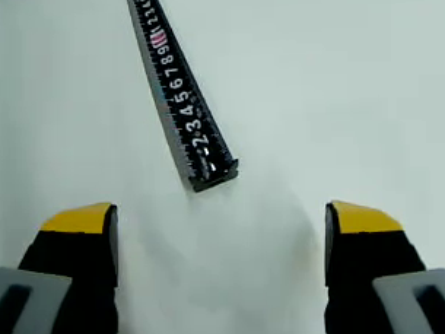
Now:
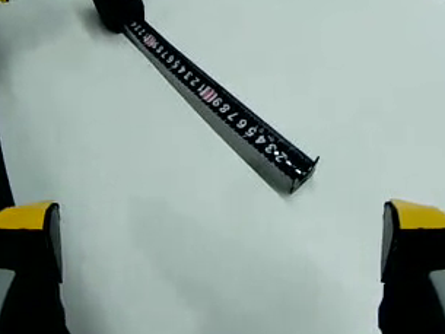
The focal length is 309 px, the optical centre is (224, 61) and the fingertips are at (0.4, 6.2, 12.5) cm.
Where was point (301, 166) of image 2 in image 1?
[219, 162]
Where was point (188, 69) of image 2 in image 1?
[153, 5]
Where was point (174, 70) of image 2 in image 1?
[139, 3]
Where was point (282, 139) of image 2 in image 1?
[210, 118]
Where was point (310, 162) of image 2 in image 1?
[229, 161]
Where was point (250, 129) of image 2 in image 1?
[182, 92]
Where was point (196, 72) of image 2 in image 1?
[157, 10]
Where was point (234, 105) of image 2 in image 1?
[177, 59]
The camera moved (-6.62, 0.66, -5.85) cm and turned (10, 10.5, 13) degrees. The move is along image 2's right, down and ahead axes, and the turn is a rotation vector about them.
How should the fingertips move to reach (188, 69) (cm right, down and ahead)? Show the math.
Match in image 1: (153, 5)
Lens distortion: small
Without the rotation = (153, 5) rotated by (-10, -10.5, -13) degrees = (86, 82)
Parallax in x = 86 - 188 = -102 px
Pixels from centre = 86 - 224 = -138 px
Depth = (focal length * move right - pixels from centre * move ahead) / parallax = (309 * (-6.62) - (-138) * (-5.85)) / (-102) = (-2045.58 - 807.3) / (-102) = -2852.88 / (-102) = 28.0 cm
Right of the camera = (x - centre x) * depth / focal length = (188 - 224) * 28.0 / 309 = -3.3 cm
Down from the camera = (y - centre y) * depth / focal length = (69 - 61) * 28.0 / 309 = 0.7 cm
From the fingertips = (right, down, depth) - fingertips = (-3.3, 0.7, 28.0) - (0.4, 6.2, 12.5) = (-3.7, -5.5, 15.5) cm
Between the fingers? no
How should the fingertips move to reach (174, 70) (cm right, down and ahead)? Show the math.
Match in image 1: (139, 3)
Lens distortion: small
Without the rotation = (139, 3) rotated by (-10, -10.5, -13) degrees = (70, 83)
Parallax in x = 70 - 174 = -104 px
Pixels from centre = 70 - 224 = -154 px
Depth = (focal length * move right - pixels from centre * move ahead) / parallax = (309 * (-6.62) - (-154) * (-5.85)) / (-104) = (-2045.58 - 900.9) / (-104) = -2946.48 / (-104) = 28.3 cm
Right of the camera = (x - centre x) * depth / focal length = (174 - 224) * 28.3 / 309 = -4.6 cm
Down from the camera = (y - centre y) * depth / focal length = (70 - 61) * 28.3 / 309 = 0.8 cm
From the fingertips = (right, down, depth) - fingertips = (-4.6, 0.8, 28.3) - (0.4, 6.2, 12.5) = (-5.0, -5.4, 15.8) cm
Between the fingers? no
